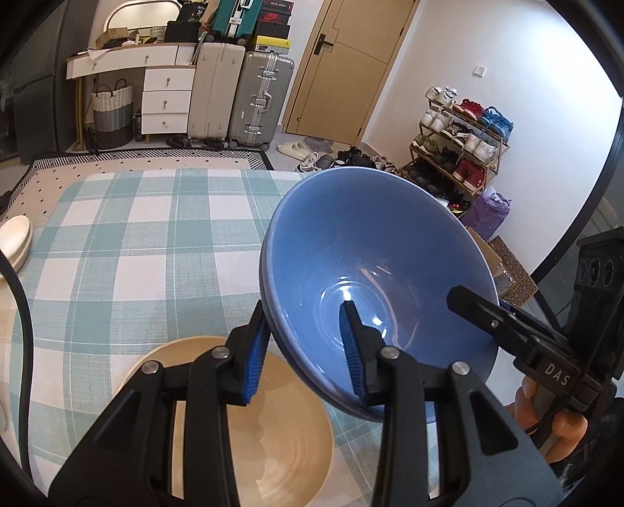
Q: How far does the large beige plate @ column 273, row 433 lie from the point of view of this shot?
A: Roughly 0.19 metres.
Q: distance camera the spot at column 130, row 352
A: Roughly 0.21 metres.
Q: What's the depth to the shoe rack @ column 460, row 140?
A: Roughly 1.37 metres.
